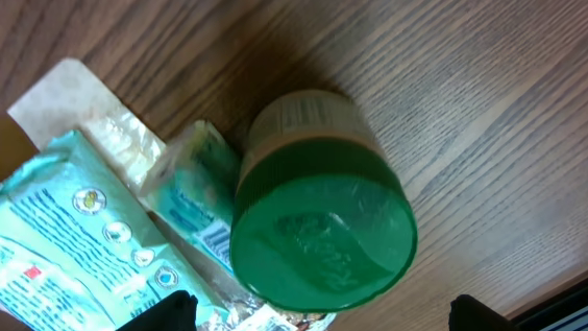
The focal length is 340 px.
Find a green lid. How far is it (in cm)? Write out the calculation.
Location: (324, 235)
Edge pixels: (233, 225), (415, 225)
Size in the image = 415 − 233 = 182 px
True size ≈ 6.0 cm
Depth = focal length × true size ÷ size in the image = 340 × 6.0 ÷ 182 = 11.2 cm
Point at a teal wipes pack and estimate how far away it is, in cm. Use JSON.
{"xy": [63, 230], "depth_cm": 15.4}
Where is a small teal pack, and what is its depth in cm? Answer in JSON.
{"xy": [193, 198], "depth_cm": 13.5}
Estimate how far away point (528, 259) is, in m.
0.263
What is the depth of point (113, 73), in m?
0.155
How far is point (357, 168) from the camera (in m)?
0.107
